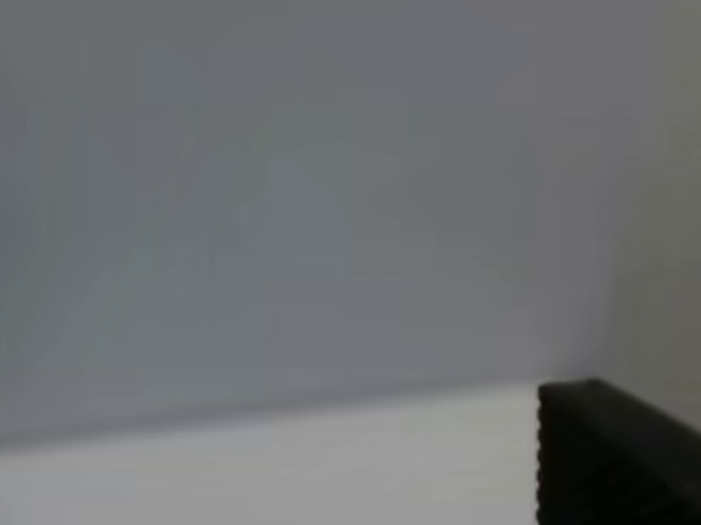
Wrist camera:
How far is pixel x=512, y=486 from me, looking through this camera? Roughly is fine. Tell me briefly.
Pixel x=512, y=486 appears at a camera distance of 0.71 metres.
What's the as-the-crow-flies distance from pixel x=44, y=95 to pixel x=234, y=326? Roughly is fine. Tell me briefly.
Going straight from pixel x=44, y=95 to pixel x=234, y=326 covers 0.17 metres.
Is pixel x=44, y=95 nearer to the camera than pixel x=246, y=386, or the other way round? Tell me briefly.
Depth-wise, of pixel x=246, y=386 and pixel x=44, y=95, the nearer is pixel x=44, y=95.
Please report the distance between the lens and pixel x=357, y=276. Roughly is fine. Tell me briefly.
From where the picture was taken, pixel x=357, y=276 is about 0.68 metres away.
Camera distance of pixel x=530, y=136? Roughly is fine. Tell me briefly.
In this image, the depth of pixel x=530, y=136 is roughly 0.65 metres.
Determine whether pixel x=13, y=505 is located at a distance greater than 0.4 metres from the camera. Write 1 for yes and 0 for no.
1
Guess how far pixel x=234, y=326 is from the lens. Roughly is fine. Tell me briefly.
Looking through the camera, pixel x=234, y=326 is about 0.68 metres away.
